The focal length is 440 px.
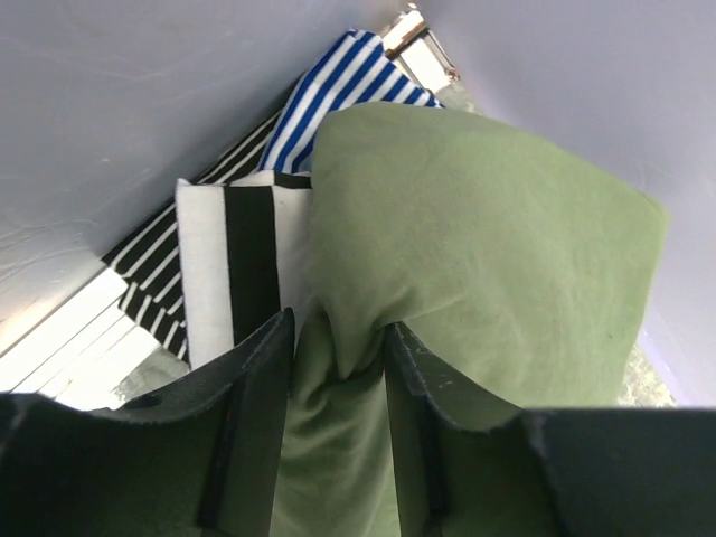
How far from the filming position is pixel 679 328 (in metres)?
0.334

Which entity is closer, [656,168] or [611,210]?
[611,210]

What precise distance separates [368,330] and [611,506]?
116mm

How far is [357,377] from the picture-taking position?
0.144 metres

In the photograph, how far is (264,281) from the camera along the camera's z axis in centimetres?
15.8

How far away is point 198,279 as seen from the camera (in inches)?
5.95

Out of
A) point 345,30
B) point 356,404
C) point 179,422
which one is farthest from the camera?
point 345,30

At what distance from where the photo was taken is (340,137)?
168 mm

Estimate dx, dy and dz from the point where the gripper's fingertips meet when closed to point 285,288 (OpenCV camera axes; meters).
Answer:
(-0.020, -0.012, 0.011)

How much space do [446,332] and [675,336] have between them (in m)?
0.285

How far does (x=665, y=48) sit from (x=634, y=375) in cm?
28.2

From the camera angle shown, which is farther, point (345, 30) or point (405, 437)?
point (345, 30)

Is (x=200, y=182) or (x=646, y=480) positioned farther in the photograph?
(x=200, y=182)

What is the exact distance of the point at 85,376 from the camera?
245 mm

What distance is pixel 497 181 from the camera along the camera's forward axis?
0.615 ft

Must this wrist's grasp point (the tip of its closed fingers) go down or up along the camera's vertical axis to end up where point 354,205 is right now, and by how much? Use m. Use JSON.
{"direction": "up", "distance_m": 0.041}

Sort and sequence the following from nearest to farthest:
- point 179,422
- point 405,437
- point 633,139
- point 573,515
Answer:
point 573,515
point 179,422
point 405,437
point 633,139

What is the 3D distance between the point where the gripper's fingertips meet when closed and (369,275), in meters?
0.019

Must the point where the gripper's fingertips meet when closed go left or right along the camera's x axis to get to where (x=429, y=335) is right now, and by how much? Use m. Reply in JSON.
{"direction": "right", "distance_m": 0.032}

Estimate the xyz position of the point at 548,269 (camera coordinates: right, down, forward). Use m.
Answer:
(0.089, -0.001, 0.201)

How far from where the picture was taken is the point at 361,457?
14.4 centimetres

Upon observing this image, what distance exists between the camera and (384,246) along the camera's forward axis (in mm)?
153

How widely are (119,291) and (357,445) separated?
0.177 meters

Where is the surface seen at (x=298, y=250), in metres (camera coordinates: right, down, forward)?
(-0.021, -0.008, 0.161)

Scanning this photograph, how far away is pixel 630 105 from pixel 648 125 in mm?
15

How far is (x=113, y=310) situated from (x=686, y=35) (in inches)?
12.44

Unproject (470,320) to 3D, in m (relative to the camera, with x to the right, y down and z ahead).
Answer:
(0.045, 0.019, 0.171)
